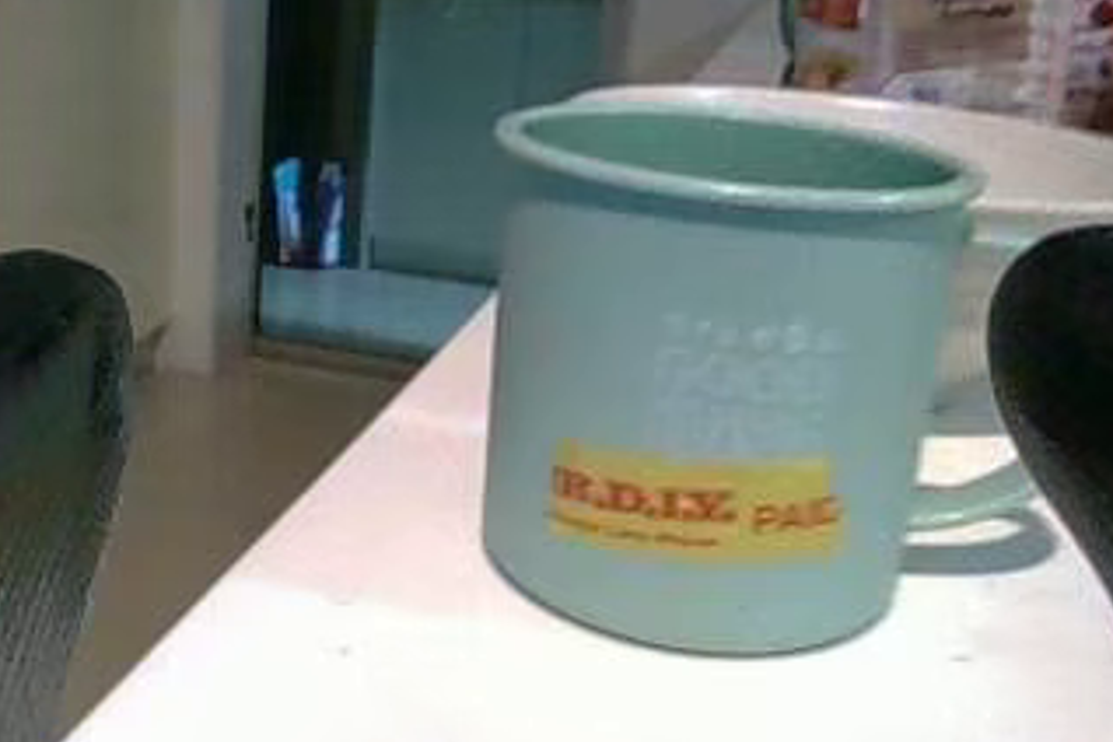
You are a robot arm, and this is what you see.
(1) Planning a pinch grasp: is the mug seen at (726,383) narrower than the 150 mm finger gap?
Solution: yes
